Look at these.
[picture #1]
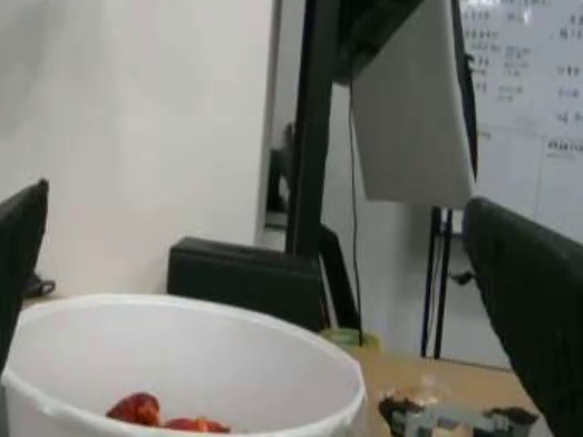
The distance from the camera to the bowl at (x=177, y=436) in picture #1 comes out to 0.23 m.
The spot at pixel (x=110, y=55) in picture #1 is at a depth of 0.82 m.
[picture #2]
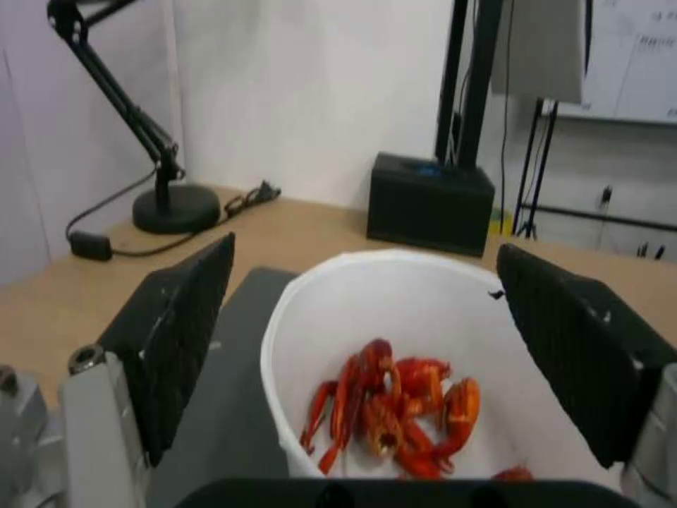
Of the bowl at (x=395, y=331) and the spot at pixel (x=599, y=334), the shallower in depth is the spot at pixel (x=599, y=334).
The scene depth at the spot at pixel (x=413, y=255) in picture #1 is 3.05 m.
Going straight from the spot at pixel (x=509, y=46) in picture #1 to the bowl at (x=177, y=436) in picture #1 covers 2.90 m.
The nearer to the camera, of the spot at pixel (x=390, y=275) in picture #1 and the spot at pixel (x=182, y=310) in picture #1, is the spot at pixel (x=182, y=310) in picture #1.
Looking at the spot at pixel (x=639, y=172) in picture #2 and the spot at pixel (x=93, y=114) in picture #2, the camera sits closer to the spot at pixel (x=93, y=114) in picture #2.
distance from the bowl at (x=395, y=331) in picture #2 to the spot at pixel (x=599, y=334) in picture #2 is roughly 0.25 m
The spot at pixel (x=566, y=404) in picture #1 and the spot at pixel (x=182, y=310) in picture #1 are 0.37 m apart.
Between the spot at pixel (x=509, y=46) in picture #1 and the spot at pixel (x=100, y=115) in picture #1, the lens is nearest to the spot at pixel (x=100, y=115) in picture #1.
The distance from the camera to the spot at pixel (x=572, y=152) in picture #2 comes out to 2.56 m.
